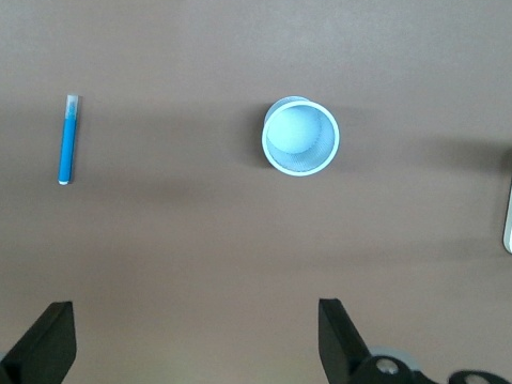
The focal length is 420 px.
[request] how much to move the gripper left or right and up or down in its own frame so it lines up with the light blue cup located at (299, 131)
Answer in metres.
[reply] right: 0.117; up: 0.048
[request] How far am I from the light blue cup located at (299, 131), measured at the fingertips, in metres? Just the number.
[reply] 0.430
